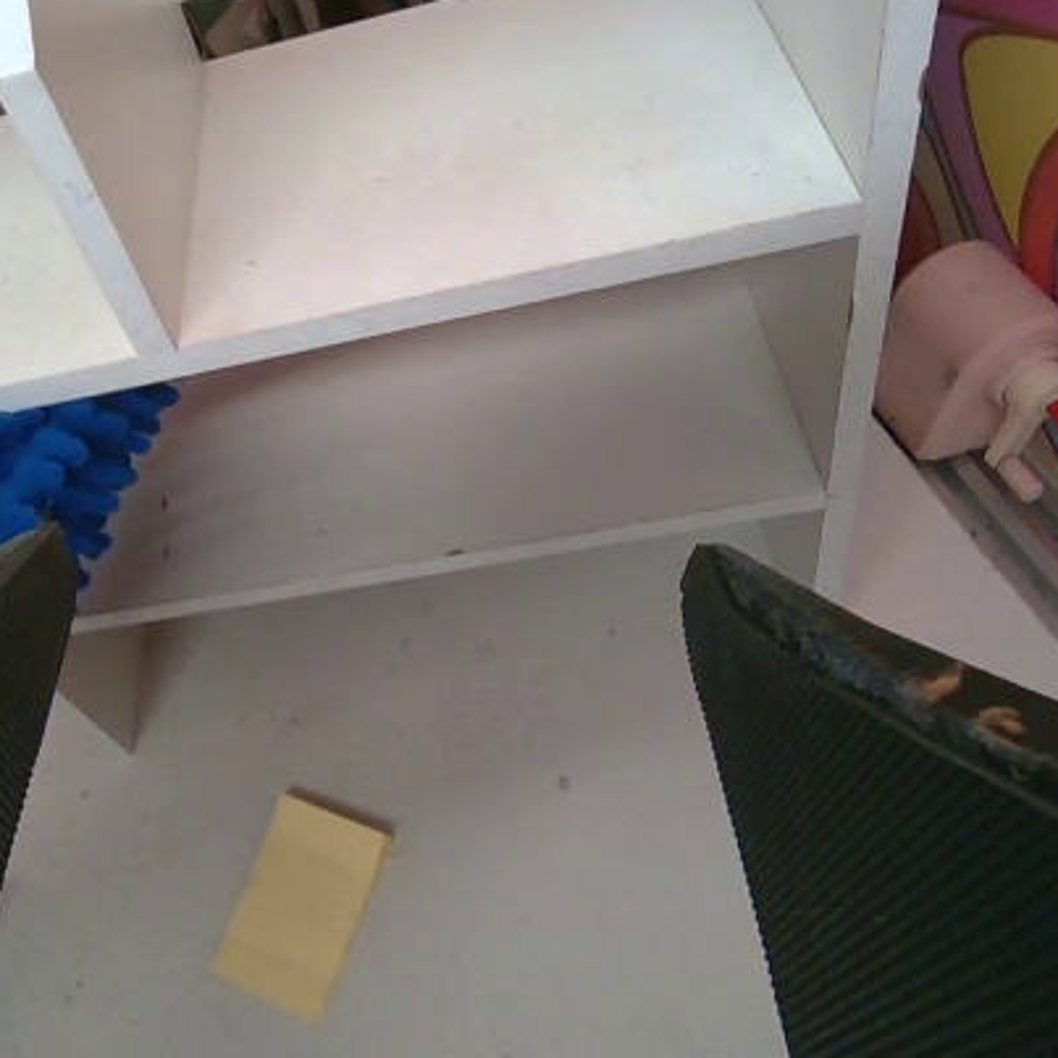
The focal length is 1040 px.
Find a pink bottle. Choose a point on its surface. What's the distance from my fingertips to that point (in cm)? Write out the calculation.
Where the fingertips would meet: at (377, 560), depth ≈ 14.9 cm
Pink bottle: at (977, 342), depth ≈ 44.1 cm
Forward = object depth - fingertip depth = 44.1 - 14.9 = 29.2 cm
Right of the fingertips ≈ 25.3 cm
Down from the fingertips ≈ -5.9 cm
Distance = √(forward² + right² + down²) = √(29.2² + 25.3² + (-5.9)²) = 39.1 cm
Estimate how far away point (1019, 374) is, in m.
0.439
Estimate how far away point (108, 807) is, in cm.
48.2
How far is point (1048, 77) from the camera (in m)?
0.399
